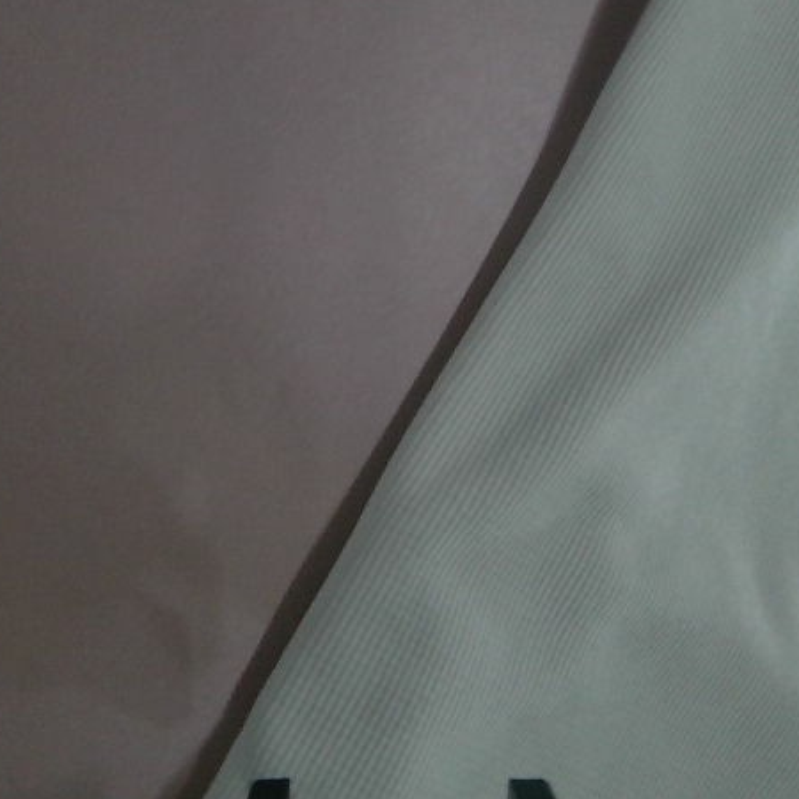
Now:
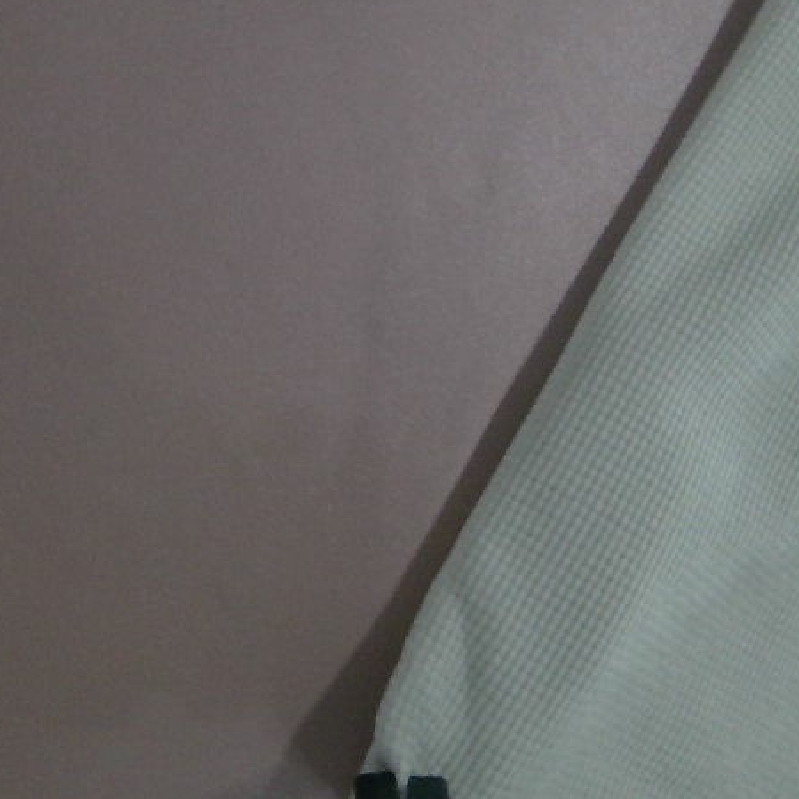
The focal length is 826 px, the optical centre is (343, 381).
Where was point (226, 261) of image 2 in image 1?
[32, 446]
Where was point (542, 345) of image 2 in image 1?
[346, 505]
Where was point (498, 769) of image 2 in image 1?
out of view
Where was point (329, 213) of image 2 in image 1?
[138, 394]
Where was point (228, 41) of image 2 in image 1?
[38, 234]
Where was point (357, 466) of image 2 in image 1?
[163, 632]
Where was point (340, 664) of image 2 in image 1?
out of view
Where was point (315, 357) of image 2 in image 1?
[121, 532]
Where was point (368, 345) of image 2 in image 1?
[175, 516]
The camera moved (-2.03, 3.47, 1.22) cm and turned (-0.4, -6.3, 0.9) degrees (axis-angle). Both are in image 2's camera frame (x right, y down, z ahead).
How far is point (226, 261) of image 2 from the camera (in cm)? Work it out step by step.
Same point in image 1: (32, 446)
Lens distortion: small
With the camera's turn undone = (32, 446) rotated by (0.4, 6.3, -0.9) degrees = (133, 442)
Parallax in y = 442 - 261 = 181 px
Pixels from centre = 442 - 381 = 61 px
Depth = (focal length * move down - pixels from centre * move ahead) / parallax = (826 * 3.47 - 61 * 1.22) / 181 = (2866.22 - 74.42) / 181 = 2791.8 / 181 = 15.4 cm
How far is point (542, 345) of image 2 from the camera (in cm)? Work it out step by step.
Same point in image 1: (346, 505)
Lens distortion: small
With the camera's turn undone = (346, 505) rotated by (0.4, 6.3, -0.9) degrees = (439, 499)
Parallax in y = 499 - 345 = 154 px
Pixels from centre = 499 - 381 = 118 px
Depth = (focal length * move down - pixels from centre * move ahead) / parallax = (826 * 3.47 - 118 * 1.22) / 154 = (2866.22 - 143.96) / 154 = 2722.26 / 154 = 17.7 cm
